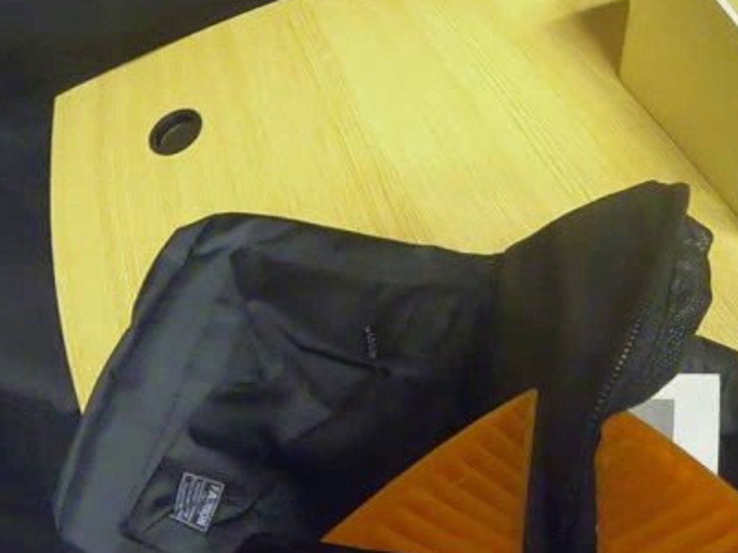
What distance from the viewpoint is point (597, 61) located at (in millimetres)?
482

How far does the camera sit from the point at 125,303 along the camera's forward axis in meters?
0.481

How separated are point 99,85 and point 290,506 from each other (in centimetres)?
55.7

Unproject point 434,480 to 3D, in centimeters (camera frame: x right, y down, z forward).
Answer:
(1.0, 4.6, 11.0)

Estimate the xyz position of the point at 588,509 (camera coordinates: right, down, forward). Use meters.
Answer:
(0.035, 0.050, 0.094)

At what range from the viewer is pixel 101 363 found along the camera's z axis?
460 mm

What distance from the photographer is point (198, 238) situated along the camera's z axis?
0.422 metres

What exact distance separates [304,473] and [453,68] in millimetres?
413

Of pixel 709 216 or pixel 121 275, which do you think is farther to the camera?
pixel 121 275

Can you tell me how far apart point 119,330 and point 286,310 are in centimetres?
18.0

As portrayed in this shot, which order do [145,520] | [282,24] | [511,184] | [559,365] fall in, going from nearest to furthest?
[559,365] < [145,520] < [511,184] < [282,24]

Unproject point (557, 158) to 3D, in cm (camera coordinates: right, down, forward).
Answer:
(15.2, -10.8, 44.7)

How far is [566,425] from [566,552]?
44mm

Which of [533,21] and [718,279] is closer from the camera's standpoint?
[718,279]

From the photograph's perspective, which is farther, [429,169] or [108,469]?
[429,169]

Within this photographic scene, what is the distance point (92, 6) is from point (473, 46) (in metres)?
0.417

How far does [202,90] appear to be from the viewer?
57.3cm

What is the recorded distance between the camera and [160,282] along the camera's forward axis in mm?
416

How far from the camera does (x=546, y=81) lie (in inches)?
19.04

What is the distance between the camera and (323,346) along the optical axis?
382mm

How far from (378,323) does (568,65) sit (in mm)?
330

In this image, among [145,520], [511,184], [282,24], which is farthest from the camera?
[282,24]

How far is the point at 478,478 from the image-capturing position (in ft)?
0.357
